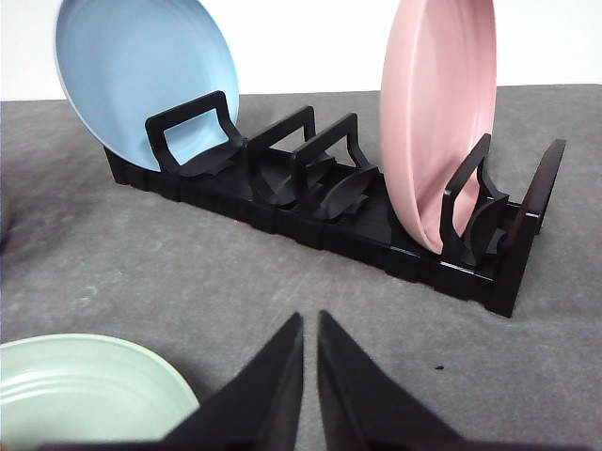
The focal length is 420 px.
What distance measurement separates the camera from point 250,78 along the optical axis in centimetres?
68.7

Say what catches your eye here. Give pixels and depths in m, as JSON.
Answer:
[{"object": "pink plate", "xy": [437, 113], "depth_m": 0.338}, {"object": "black dish rack", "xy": [376, 226], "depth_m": 0.359}, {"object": "blue plate", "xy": [142, 76], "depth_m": 0.432}]

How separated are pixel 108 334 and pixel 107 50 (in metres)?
0.274

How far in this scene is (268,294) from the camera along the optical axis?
0.993 feet

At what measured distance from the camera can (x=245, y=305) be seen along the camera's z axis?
294mm

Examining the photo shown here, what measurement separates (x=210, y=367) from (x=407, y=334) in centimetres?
12.2

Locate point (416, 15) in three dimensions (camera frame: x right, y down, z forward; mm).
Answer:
(55, -107, 220)

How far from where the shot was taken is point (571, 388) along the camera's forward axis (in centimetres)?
23.1

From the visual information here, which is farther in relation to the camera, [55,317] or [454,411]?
[55,317]

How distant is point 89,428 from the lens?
0.218 meters

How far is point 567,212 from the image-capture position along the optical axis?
1.221ft

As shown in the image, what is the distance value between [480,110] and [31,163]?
497 mm

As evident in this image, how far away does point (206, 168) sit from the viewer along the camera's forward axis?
43.8 cm

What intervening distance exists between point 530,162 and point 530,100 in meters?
0.206

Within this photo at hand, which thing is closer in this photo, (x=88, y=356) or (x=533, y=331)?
(x=88, y=356)

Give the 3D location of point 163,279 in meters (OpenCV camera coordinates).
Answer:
(-0.110, 0.042, 0.321)

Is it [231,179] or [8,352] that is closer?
[8,352]

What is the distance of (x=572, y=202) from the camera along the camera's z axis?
0.385 m
